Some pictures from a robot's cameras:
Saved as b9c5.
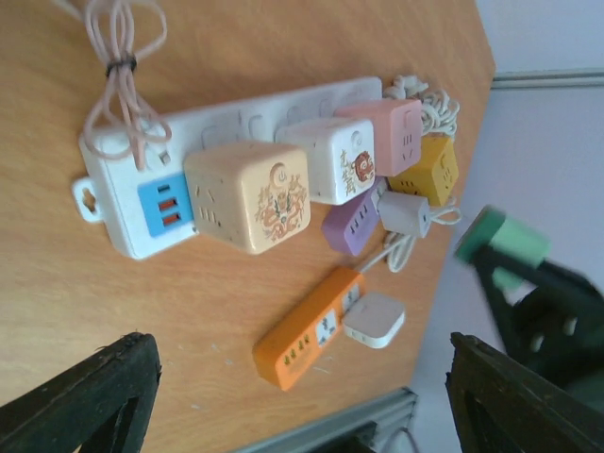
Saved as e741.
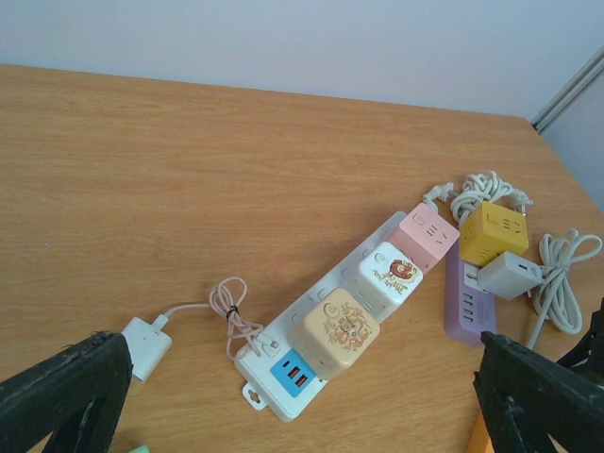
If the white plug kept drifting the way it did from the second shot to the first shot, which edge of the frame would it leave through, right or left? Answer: left
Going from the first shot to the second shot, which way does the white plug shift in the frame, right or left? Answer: right
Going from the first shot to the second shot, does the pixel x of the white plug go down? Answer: no
